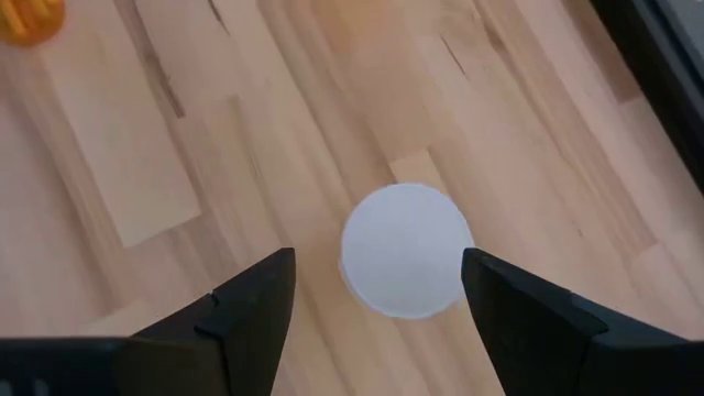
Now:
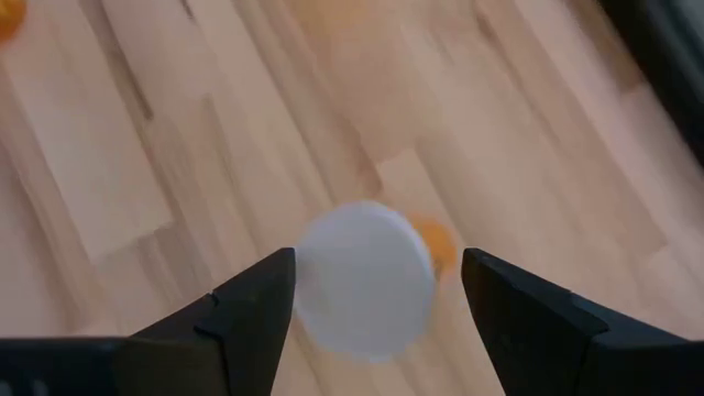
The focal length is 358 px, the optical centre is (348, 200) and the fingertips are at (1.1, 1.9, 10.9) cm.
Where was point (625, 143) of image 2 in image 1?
[622, 150]
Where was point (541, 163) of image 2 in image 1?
[545, 167]
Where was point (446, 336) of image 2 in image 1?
[454, 328]
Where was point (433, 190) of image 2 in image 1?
[445, 188]
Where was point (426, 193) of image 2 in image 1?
[437, 190]
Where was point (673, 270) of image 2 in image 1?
[664, 268]
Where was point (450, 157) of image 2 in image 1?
[460, 158]
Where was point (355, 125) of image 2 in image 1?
[372, 126]
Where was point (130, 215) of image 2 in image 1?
[162, 204]
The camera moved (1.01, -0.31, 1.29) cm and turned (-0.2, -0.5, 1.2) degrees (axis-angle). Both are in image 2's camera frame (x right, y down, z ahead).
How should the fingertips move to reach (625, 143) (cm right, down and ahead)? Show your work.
In image 1: (622, 150)
Lens distortion: small
With the camera's turn undone = (622, 150) rotated by (0.2, 0.5, -1.2) degrees = (626, 143)
Parallax in x = 626 - 625 = 1 px, too small to triangulate
Depth by eye ≈ 18.8 cm
Right of the camera ≈ 14.7 cm
Down from the camera ≈ -3.1 cm
From the fingertips = (right, down, depth) - fingertips = (14.7, -3.1, 18.8) - (1.1, 1.9, 10.9) = (13.6, -5.0, 7.9) cm
If I closed now, would that point be between the fingertips? no
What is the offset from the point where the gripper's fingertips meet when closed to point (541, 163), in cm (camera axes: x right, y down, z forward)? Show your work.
In image 1: (545, 167)
Lens distortion: small
With the camera's turn undone = (545, 167) rotated by (0.2, 0.5, -1.2) degrees = (548, 161)
Parallax in x = 548 - 541 = 7 px, too small to triangulate
Depth by eye ≈ 18.4 cm
Right of the camera = (x - centre x) × depth / focal length = (541 - 348) × 18.4 / 358 = 9.9 cm
Down from the camera = (y - centre y) × depth / focal length = (163 - 200) × 18.4 / 358 = -1.9 cm
From the fingertips = (right, down, depth) - fingertips = (9.9, -1.9, 18.4) - (1.1, 1.9, 10.9) = (8.8, -3.8, 7.5) cm
If I closed now, would that point be between the fingertips? no
